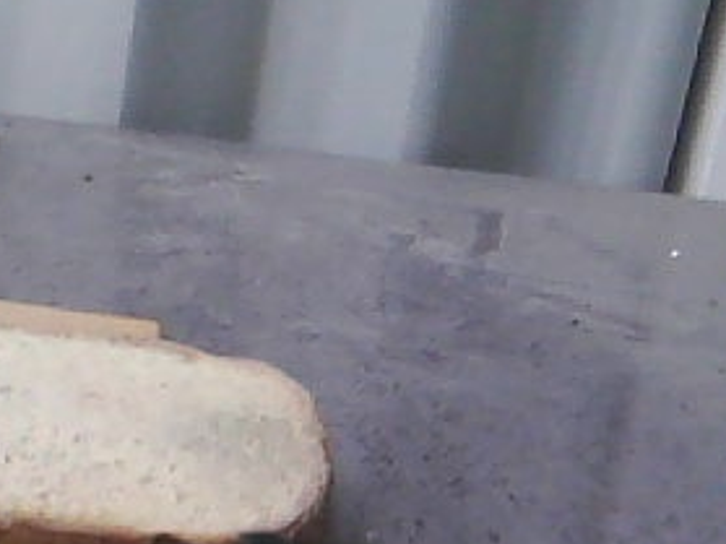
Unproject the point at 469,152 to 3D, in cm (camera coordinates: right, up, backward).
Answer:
(6.2, 7.1, -77.4)

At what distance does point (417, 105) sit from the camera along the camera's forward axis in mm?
758

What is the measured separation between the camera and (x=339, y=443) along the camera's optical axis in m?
0.396

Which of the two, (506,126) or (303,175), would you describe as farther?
(506,126)

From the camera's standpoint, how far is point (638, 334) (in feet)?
1.759

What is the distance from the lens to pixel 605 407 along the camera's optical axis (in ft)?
1.497

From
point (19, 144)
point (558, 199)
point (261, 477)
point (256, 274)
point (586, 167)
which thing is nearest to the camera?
point (261, 477)

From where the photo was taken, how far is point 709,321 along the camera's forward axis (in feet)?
1.852

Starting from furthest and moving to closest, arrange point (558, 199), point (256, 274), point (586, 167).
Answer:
point (586, 167) > point (558, 199) > point (256, 274)

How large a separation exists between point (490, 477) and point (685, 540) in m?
0.056

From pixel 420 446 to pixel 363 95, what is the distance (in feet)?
1.273

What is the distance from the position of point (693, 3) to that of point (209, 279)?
37.1 cm

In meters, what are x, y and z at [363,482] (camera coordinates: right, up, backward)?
(0.000, -0.061, -0.375)

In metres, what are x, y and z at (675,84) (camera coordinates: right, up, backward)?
(0.177, 0.107, -0.765)

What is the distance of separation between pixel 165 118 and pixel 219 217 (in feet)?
0.576

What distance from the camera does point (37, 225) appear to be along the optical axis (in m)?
0.552

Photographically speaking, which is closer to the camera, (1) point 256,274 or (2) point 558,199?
(1) point 256,274

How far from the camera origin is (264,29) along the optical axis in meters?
0.746

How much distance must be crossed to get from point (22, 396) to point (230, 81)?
0.460 metres

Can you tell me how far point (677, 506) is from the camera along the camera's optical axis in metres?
0.393

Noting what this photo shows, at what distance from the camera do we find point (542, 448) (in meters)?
0.416

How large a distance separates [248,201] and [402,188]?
0.107 m

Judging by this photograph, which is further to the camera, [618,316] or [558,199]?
[558,199]
